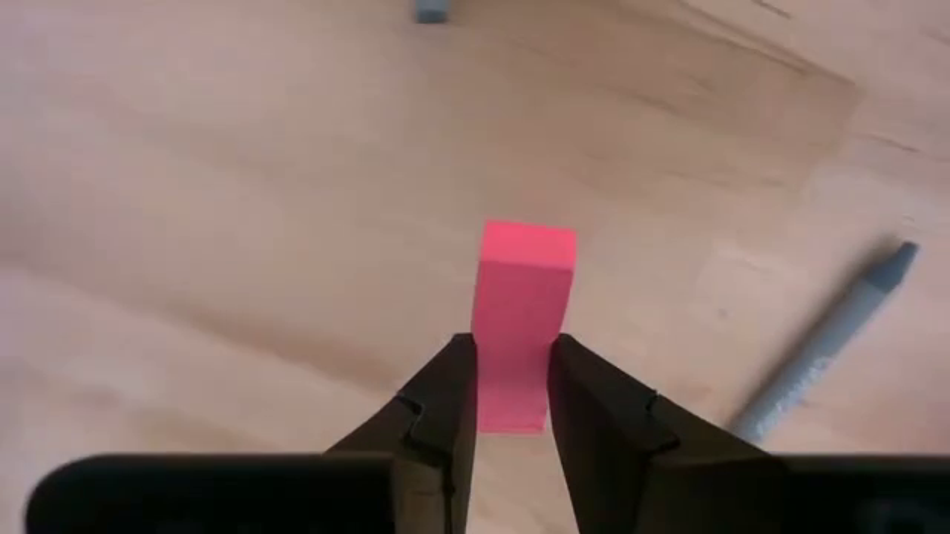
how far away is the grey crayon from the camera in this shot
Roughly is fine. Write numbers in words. Six inches
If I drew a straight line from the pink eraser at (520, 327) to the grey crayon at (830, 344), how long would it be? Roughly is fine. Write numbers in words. Four inches
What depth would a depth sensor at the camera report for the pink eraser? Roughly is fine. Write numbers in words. Four inches
